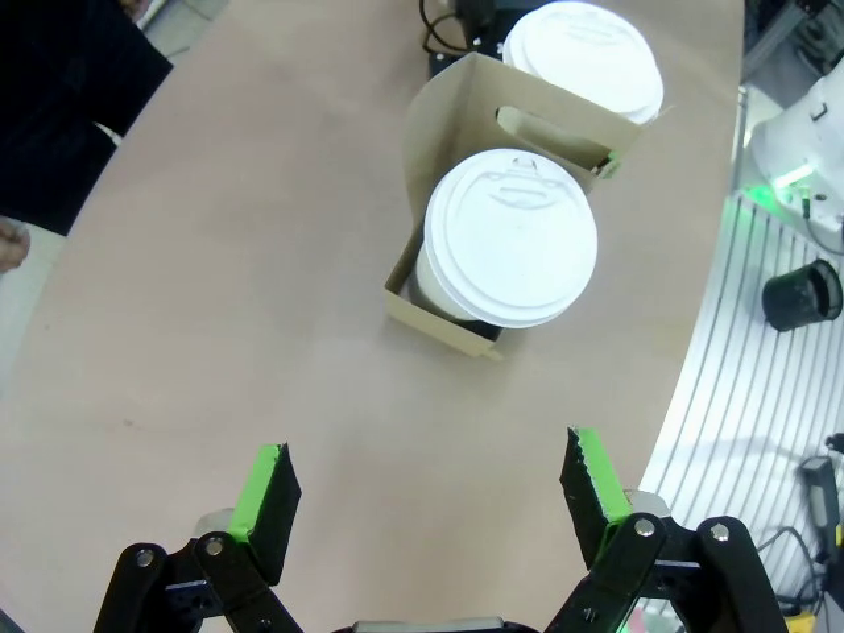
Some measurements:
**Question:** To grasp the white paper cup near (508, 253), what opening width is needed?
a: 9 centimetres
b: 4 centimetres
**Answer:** a

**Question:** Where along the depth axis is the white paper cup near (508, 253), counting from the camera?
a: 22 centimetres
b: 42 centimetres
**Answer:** a

